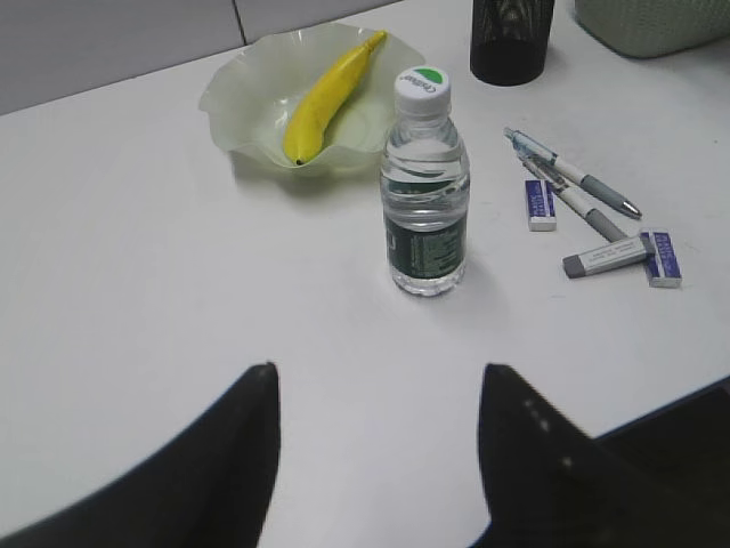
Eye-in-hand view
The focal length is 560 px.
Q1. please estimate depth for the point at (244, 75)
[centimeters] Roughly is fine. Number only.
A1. 56

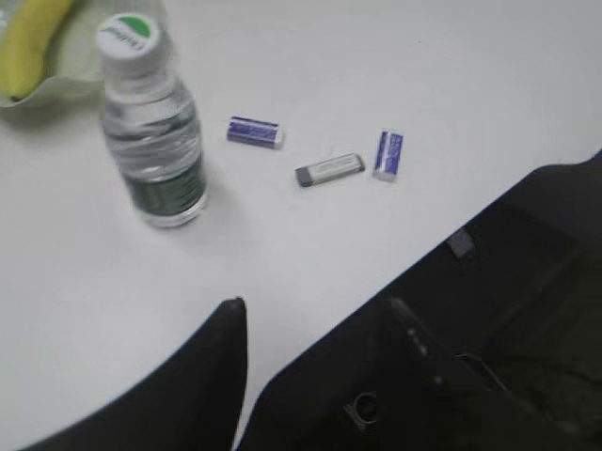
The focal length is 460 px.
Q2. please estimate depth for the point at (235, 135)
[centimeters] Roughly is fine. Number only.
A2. 42

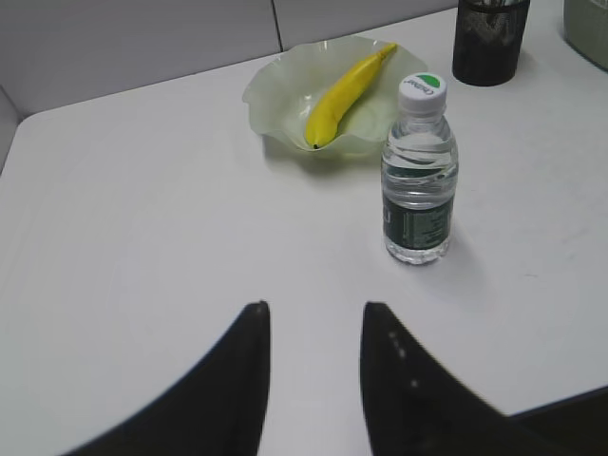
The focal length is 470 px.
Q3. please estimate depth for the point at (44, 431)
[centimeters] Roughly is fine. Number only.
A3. 36

